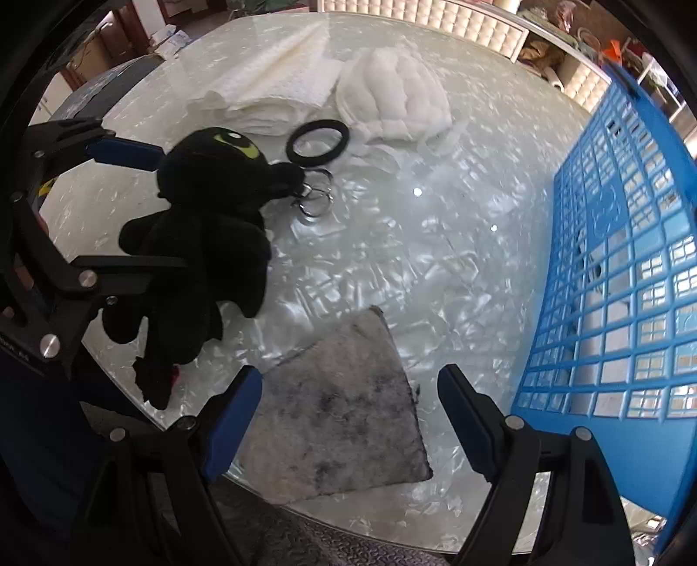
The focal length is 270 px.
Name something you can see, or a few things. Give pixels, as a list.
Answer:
- basket (610,270)

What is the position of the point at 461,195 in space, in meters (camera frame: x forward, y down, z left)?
(0.155, -0.065, -0.071)

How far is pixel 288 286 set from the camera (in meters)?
0.14

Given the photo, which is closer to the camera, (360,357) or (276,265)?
(360,357)

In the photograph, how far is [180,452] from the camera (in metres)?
0.05

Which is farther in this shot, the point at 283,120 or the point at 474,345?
the point at 283,120

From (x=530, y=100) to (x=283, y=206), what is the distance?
320mm

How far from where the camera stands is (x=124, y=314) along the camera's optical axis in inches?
2.77

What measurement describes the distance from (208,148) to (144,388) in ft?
0.42

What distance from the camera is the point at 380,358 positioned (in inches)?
4.66

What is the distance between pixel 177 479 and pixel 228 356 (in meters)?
0.09

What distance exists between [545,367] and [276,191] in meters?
0.16

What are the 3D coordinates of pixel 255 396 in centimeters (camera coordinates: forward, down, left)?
(9.6, 4.0, 3.8)

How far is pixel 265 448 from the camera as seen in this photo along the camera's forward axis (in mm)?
105

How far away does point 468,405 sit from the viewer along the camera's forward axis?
3.09 inches

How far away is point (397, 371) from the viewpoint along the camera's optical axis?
0.385 feet

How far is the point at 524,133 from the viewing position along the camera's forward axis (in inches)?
7.05

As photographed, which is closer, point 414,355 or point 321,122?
point 414,355
